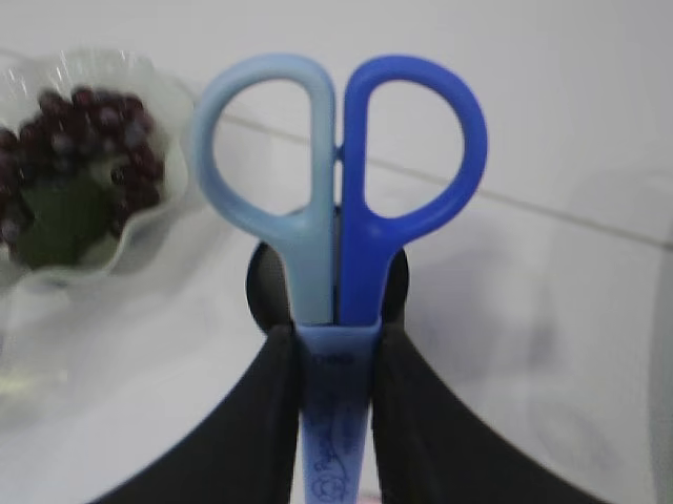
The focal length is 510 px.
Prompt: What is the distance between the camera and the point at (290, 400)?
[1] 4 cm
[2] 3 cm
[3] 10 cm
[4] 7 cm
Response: 3

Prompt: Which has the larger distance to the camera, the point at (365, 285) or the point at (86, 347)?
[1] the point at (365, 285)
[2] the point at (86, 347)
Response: 2

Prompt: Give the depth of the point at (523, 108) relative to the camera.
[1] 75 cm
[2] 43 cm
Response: 2

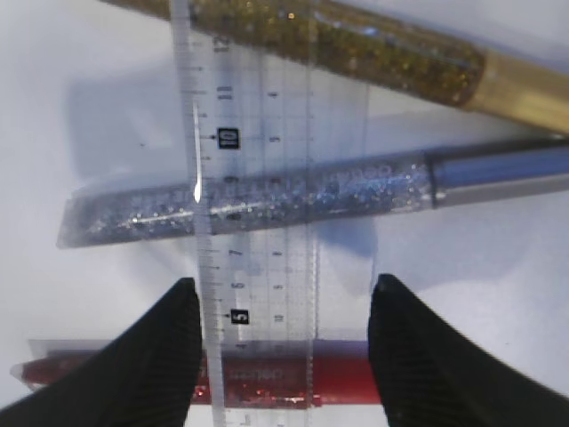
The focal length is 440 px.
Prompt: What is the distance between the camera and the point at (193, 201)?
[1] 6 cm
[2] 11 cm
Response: 2

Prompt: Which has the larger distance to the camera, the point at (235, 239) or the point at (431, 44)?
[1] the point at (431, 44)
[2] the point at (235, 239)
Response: 2

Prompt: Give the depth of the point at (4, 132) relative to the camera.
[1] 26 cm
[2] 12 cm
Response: 2

